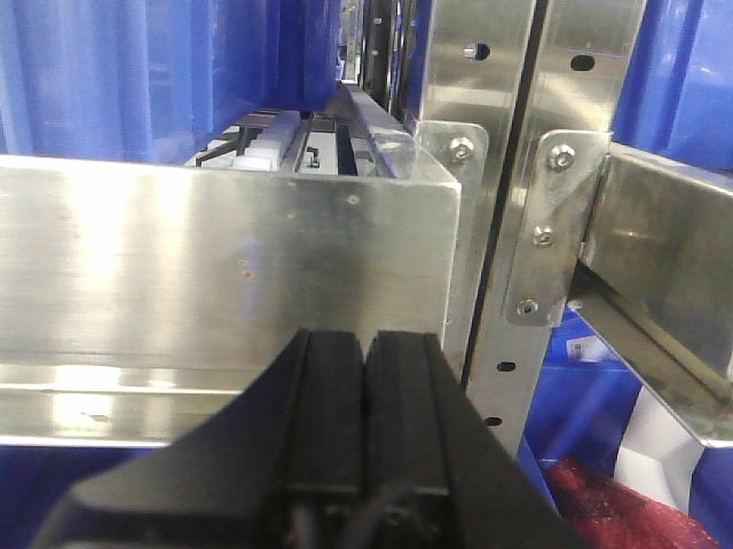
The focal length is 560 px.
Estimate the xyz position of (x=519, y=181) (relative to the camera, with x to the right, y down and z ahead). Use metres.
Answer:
(0.093, -0.038, 0.316)

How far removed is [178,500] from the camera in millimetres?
64

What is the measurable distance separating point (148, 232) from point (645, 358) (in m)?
0.255

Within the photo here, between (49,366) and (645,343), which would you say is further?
(645,343)

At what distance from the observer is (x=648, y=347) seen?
0.306 meters

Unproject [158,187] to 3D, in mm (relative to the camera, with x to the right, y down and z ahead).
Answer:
(-60, -19, 174)

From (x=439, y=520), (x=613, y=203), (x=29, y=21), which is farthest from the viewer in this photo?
(x=613, y=203)

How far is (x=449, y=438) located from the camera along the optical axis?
86 mm

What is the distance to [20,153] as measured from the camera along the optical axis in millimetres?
192

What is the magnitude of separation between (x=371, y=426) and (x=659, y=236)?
235 mm

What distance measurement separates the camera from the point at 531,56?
28.6cm

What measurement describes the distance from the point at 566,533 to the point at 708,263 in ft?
0.700

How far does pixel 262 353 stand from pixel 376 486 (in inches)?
4.99

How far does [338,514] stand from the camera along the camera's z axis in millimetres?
70

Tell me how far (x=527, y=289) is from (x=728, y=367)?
0.138 meters

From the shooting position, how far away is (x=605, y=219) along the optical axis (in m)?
0.315

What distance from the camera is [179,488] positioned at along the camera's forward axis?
0.067 meters

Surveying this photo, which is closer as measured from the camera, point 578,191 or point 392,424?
point 392,424

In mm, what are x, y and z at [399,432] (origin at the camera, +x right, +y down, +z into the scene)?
(7, 28, 85)

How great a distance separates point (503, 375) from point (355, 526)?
0.333 meters

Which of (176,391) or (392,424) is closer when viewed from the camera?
(392,424)

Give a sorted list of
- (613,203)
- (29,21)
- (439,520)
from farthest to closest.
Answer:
(613,203)
(29,21)
(439,520)

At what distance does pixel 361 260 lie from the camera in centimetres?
18.6
